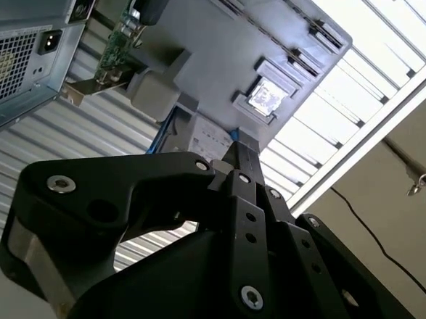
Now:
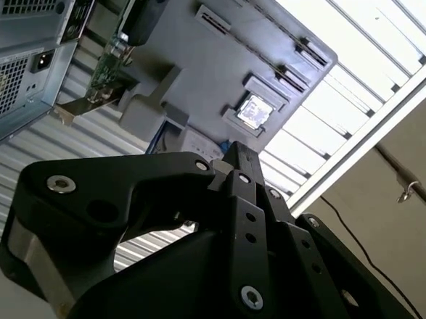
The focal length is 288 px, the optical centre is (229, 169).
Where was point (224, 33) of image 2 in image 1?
[237, 14]
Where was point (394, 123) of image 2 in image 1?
[408, 110]
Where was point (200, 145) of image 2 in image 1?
[211, 131]
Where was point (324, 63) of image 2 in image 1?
[340, 45]
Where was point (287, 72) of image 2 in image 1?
[301, 55]
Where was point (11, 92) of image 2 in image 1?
[18, 73]
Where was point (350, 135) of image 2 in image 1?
[363, 124]
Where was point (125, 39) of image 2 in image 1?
[137, 17]
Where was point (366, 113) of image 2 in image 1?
[380, 100]
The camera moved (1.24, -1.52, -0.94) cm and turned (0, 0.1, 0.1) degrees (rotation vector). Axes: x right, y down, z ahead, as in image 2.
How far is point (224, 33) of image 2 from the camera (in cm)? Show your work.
Same point in image 1: (237, 14)
Lens distortion: small
Corrected for the turn = (237, 14) rotated by (0, -0.1, -0.1) degrees = (236, 14)
Disparity in y = 14 - 33 = -19 px
Pixels from centre = 14 - 169 = -155 px
Depth = (focal length * move down - pixels from centre * move ahead) / disparity = (288 * (-1.52) - (-155) * (-0.94)) / (-19) = (-437.76 - 145.7) / (-19) = -583.46 / (-19) = 30.7 cm
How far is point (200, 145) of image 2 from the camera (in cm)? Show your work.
Same point in image 1: (211, 131)
Lens distortion: small
Corrected for the turn = (211, 131) rotated by (0, -0.1, -0.1) degrees = (210, 131)
Disparity in y = 131 - 145 = -14 px
Pixels from centre = 131 - 169 = -38 px
Depth = (focal length * move down - pixels from centre * move ahead) / disparity = (288 * (-1.52) - (-38) * (-0.94)) / (-14) = (-437.76 - 35.72) / (-14) = -473.48 / (-14) = 33.8 cm
